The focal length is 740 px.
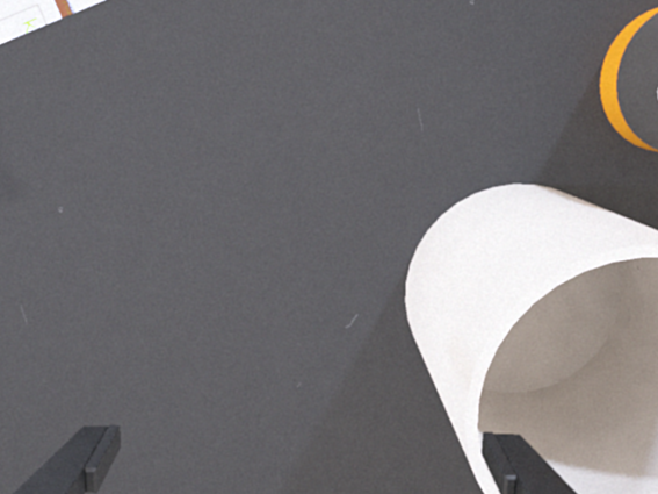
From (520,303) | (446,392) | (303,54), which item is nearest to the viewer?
(520,303)

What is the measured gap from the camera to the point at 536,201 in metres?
0.254

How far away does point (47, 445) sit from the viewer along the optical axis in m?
0.312

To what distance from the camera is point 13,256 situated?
29.4cm

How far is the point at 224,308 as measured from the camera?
30.1 cm

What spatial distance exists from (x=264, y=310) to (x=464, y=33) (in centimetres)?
13.4

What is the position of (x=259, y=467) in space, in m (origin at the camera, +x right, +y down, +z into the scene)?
(-0.030, 0.095, 0.317)

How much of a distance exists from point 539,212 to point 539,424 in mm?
89

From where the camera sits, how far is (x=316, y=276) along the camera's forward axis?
0.983 feet

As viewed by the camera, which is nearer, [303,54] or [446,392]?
[446,392]

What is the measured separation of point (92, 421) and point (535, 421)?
0.592ft

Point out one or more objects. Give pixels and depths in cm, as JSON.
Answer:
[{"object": "mug", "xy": [580, 356], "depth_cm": 30.6}]

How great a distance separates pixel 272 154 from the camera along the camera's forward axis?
28.9 centimetres

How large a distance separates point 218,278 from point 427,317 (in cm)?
9.2

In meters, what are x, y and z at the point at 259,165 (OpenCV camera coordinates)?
(-0.027, -0.032, 0.290)

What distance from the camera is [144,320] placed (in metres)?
0.301

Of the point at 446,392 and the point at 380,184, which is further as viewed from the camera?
the point at 380,184

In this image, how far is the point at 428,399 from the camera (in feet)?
1.026
